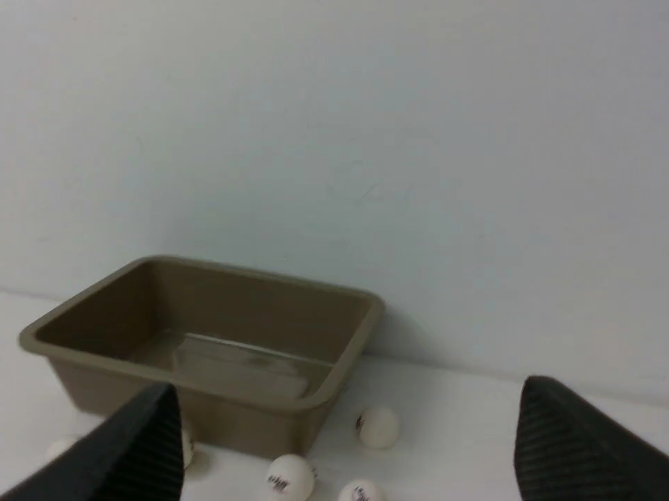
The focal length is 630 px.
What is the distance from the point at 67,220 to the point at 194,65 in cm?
27.2

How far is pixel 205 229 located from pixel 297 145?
158 millimetres

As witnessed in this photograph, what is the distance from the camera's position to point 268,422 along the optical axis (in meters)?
0.532

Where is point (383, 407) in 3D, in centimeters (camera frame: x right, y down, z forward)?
(4.6, 14.7, 59.0)

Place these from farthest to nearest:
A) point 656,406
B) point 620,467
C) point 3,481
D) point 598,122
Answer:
point 656,406 → point 598,122 → point 3,481 → point 620,467

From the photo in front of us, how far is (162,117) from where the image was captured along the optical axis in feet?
2.303

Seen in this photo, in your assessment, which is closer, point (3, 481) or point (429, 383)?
point (3, 481)

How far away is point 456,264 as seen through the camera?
2.215 feet

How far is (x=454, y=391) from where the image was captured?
26.72 inches

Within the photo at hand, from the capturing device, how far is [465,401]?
66.3 centimetres

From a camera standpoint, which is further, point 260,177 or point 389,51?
point 260,177

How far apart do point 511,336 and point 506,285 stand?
0.204ft

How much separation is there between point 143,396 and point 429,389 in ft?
1.974

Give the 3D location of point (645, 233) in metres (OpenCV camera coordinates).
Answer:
(0.300, -0.016, 0.615)

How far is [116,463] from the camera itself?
86 mm

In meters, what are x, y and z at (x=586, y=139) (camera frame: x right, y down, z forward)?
(0.235, -0.104, 0.596)

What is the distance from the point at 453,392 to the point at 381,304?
0.403ft

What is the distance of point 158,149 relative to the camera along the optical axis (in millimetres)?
718

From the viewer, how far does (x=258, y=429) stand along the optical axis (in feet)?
1.788

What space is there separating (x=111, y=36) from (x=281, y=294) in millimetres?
333

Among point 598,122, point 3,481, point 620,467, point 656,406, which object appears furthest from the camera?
point 656,406

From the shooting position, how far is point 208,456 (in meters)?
0.574

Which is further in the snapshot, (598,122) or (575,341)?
(575,341)
